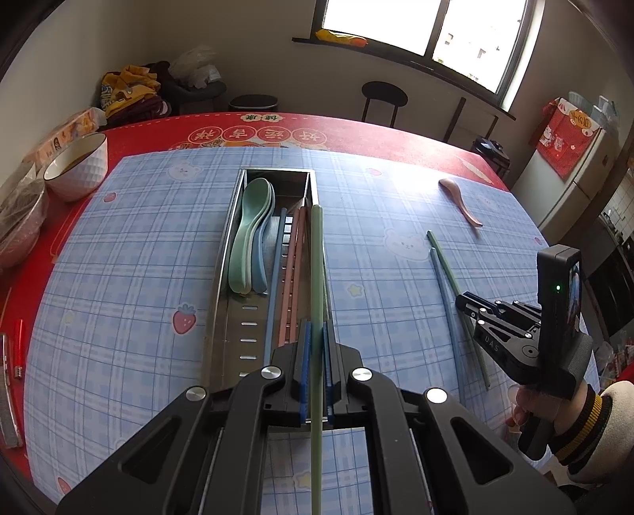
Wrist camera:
For this image, determine the depth of the point at x=309, y=185.
Options: 463 mm | 180 mm | 289 mm | 112 mm
Answer: 289 mm
Find which of the red tablecloth at x=357, y=131 and the stool at x=384, y=97 lies farther from the camera.
Options: the red tablecloth | the stool
Answer: the stool
So is the green chopstick at x=316, y=262 further from the camera than 70 mm, would you say?
Options: No | Yes
Answer: Yes
Which object lies further away from the lens, the point at x=301, y=372 or the steel utensil tray at x=226, y=254?
Options: the steel utensil tray at x=226, y=254 | the point at x=301, y=372
Answer: the steel utensil tray at x=226, y=254
